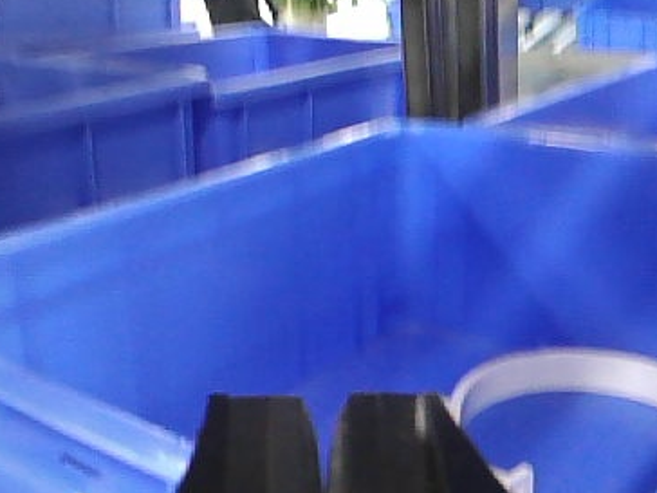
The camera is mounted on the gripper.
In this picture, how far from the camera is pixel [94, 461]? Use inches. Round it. Approximately 10 inches
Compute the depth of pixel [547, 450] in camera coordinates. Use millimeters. Approximately 536 millimeters
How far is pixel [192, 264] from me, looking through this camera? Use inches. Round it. Approximately 20 inches
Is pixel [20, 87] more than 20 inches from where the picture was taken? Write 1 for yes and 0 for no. 1
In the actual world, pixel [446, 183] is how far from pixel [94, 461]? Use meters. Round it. Approximately 0.43 meters
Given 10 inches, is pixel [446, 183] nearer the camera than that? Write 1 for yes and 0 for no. 0
